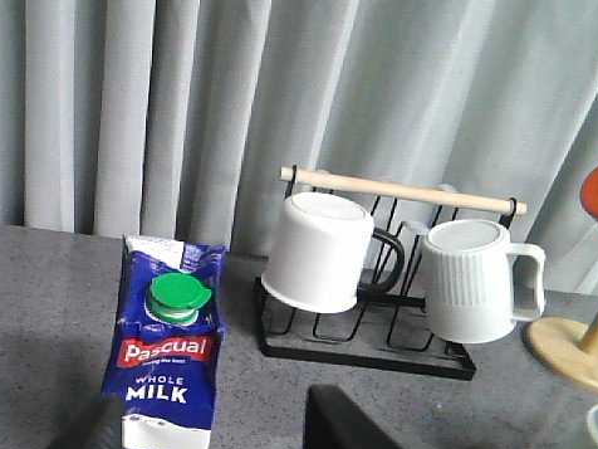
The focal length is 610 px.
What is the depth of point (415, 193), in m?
0.61
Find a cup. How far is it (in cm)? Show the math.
Location: (466, 277)
Opposite edges: (483, 220), (483, 342)
Apparent size = 342 - 220 = 122 px
Actual size ~ 11.8 cm
Depth = focal length * actual size / apparent size = 610 * 11.8 / 122 = 59.0 cm
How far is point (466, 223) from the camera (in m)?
0.61
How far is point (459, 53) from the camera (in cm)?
70.1
